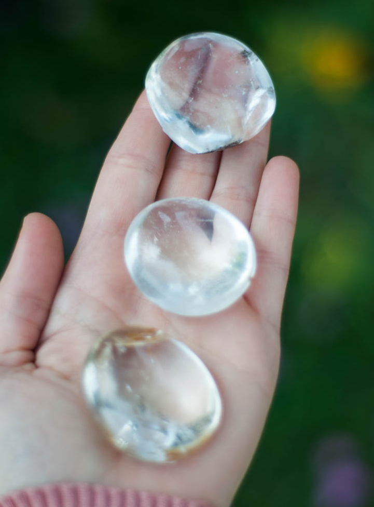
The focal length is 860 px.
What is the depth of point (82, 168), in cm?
34.2
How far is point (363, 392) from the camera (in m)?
0.33
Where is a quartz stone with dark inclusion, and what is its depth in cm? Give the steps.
Position in the image: (150, 394)
Edges: (94, 344), (203, 442)
Span in pixels = √((203 − 94)² + (442 − 344)²) = 147 px
Physical span ≈ 3.9 cm
Depth = focal length × physical span ÷ span in pixels = 860 × 3.9 ÷ 147 = 22.8 cm
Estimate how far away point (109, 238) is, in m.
0.25
